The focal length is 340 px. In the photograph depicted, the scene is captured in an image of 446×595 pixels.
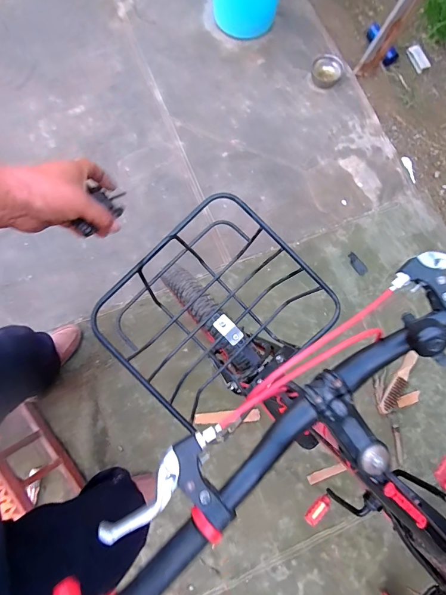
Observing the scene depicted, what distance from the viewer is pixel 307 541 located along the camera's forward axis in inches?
41.17

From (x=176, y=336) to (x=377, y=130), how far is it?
1.094 m

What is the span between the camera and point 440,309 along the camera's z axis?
0.346 m

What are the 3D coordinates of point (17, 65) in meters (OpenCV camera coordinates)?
(-0.833, -0.942, 1.394)

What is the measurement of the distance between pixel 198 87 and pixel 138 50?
0.947ft

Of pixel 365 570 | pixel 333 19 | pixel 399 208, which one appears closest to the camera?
pixel 365 570

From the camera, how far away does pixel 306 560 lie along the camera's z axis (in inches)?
41.15

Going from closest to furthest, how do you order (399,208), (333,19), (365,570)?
1. (365,570)
2. (399,208)
3. (333,19)

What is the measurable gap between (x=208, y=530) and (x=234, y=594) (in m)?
1.007

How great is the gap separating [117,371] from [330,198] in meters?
0.972

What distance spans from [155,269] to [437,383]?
3.195 feet

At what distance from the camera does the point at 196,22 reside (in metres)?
1.400

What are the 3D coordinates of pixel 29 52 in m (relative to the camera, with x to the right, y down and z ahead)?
(-0.792, -1.005, 1.407)

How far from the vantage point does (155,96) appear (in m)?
1.327

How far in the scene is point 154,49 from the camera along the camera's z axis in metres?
1.393

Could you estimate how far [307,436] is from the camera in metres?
0.731

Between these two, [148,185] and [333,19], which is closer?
[148,185]

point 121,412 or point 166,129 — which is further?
point 166,129

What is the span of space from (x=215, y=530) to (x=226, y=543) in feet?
3.002

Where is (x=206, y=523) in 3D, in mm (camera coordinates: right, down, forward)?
(-14, 193, 292)

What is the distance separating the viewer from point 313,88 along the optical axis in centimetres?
134.8

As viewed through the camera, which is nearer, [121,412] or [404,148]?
[121,412]

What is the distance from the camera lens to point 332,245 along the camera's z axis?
1.230m
